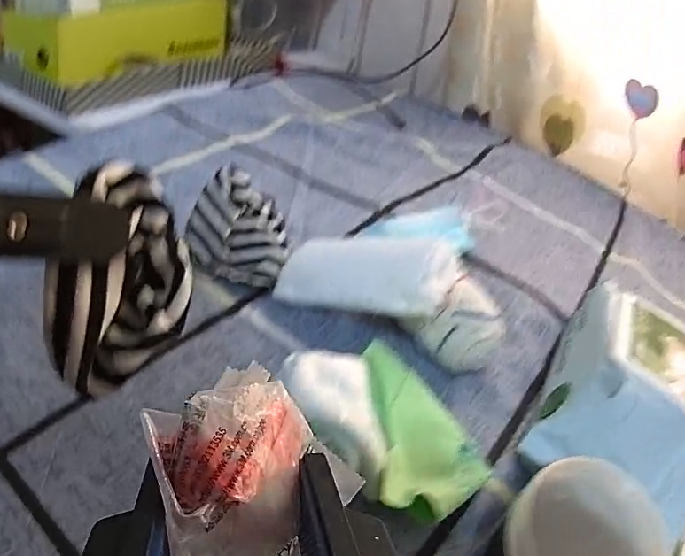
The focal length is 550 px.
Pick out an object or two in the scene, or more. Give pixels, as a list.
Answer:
- clear packet [226,490]

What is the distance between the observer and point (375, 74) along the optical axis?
0.841 meters

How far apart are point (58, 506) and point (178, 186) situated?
0.275 meters

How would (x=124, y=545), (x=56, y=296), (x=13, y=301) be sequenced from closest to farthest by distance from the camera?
1. (x=124, y=545)
2. (x=56, y=296)
3. (x=13, y=301)

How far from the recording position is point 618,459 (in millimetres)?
211

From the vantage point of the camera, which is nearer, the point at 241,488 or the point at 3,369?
the point at 241,488

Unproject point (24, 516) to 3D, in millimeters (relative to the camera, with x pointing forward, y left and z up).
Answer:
(179, 127, -97)

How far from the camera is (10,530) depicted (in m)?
0.172

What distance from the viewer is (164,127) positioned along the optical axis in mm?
490

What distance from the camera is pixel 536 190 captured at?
21.18 inches

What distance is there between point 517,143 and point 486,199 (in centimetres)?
18.6

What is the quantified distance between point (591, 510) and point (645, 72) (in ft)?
1.854

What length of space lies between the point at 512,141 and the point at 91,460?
1.935ft

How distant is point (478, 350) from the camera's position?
0.939 ft

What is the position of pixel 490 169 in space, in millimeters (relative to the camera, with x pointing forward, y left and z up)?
(548, -156, 113)

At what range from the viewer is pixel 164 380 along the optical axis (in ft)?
0.837

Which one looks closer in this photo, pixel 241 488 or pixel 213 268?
pixel 241 488

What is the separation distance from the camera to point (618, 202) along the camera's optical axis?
57.2 cm
